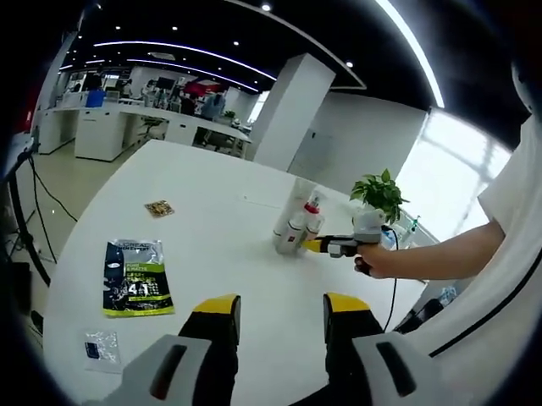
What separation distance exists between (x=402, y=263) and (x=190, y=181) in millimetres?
647

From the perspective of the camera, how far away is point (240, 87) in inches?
187.96

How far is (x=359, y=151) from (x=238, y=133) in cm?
198.7

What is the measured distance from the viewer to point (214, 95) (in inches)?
131.03

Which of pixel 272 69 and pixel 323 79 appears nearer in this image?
pixel 323 79

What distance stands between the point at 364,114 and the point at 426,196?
180.6 cm

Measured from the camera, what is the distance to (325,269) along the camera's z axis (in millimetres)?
456

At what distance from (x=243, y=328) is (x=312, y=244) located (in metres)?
0.259

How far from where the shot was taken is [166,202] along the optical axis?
0.394 metres

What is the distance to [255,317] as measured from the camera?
0.828ft

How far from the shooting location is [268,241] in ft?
1.502

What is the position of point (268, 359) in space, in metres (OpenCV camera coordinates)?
(-0.016, 0.208, 0.194)

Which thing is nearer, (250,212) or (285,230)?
(285,230)

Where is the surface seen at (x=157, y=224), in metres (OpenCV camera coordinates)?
(-0.261, 0.022, 0.318)

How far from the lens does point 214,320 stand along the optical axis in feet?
0.247

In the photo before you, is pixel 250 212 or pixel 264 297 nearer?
pixel 264 297

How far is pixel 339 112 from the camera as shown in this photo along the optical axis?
3026mm
